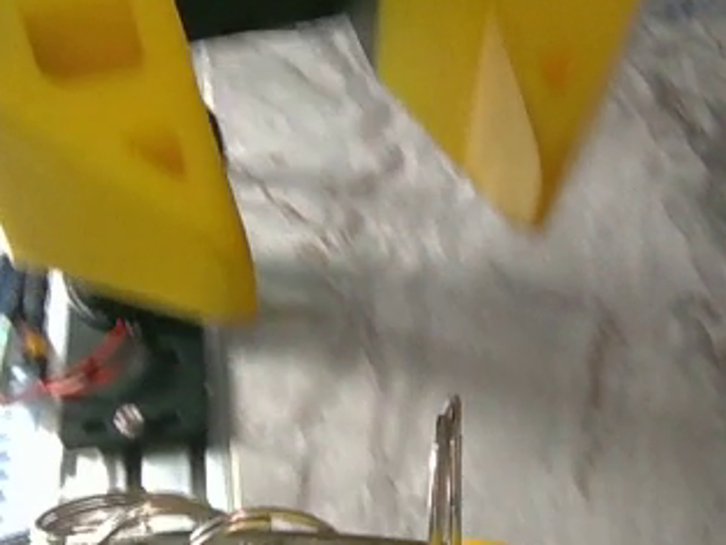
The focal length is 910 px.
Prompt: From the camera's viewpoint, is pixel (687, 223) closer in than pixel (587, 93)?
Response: No

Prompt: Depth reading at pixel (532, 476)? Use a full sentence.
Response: The distance from the camera to pixel (532, 476) is 44.5 centimeters.

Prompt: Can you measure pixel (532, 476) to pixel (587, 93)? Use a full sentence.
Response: Pixel (587, 93) lies at a distance from pixel (532, 476) of about 36.8 centimeters.

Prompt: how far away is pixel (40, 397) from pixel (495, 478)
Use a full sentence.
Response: Going straight from pixel (495, 478) to pixel (40, 397) covers 23.0 centimeters.

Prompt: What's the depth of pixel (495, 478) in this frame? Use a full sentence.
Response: Seen from the camera, pixel (495, 478) lies at a depth of 44.3 centimeters.

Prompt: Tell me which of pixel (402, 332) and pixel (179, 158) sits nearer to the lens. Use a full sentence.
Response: Of pixel (402, 332) and pixel (179, 158), nearest the camera position is pixel (179, 158).

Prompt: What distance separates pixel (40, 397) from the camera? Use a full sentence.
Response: Pixel (40, 397) lies at roughly 46.6 centimeters from the camera.

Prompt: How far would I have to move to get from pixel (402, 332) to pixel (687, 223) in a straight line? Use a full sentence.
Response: The distance from pixel (402, 332) to pixel (687, 223) is 21.2 centimeters.

